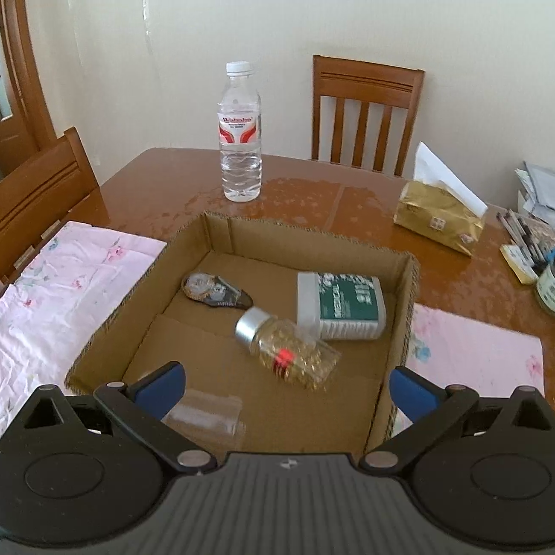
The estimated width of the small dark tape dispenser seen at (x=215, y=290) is 3.3 cm.
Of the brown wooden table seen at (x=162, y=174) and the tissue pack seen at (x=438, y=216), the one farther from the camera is the brown wooden table.
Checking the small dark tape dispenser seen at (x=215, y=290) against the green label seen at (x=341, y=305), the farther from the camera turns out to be the small dark tape dispenser.
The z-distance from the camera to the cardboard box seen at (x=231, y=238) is 36.7 cm.
